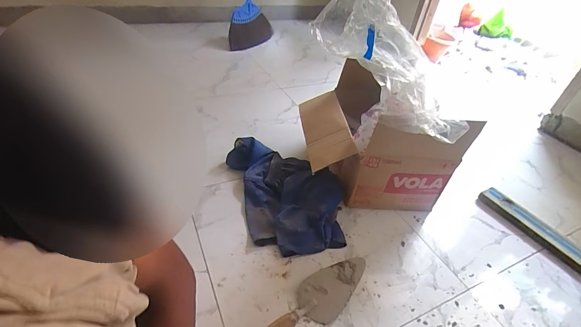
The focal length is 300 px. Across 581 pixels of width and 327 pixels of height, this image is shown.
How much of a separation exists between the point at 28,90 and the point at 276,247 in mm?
542

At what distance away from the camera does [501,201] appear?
81.8cm

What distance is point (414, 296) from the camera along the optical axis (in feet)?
2.021

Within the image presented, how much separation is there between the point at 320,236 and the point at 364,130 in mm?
253

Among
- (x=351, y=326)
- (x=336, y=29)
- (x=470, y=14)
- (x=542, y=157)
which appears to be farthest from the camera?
(x=470, y=14)

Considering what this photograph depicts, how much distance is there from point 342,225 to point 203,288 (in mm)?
349

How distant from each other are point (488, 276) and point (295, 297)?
44.1cm

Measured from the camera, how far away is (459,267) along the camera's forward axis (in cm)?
67.8

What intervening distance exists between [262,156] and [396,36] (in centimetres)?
47.9

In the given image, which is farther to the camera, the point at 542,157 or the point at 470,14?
the point at 470,14

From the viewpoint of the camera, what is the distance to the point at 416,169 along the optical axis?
69.2 centimetres

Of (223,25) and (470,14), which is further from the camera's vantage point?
(470,14)

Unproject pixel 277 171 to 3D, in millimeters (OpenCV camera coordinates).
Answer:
(-34, 23, 805)

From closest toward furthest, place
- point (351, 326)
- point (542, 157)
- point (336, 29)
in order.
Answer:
point (336, 29)
point (351, 326)
point (542, 157)

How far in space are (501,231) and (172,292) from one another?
807mm

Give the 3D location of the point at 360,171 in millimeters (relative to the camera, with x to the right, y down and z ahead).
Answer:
(164, 18, 702)

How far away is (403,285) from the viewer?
2.074 ft

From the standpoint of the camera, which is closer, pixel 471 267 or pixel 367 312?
pixel 367 312

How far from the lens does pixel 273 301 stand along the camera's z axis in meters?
0.581

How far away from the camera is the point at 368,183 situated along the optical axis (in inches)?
28.68

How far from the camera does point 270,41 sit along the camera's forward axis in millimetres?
1640

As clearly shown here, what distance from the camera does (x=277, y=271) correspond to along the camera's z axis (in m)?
0.630

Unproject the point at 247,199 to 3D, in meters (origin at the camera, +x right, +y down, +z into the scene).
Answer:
(-0.110, 0.092, 0.763)
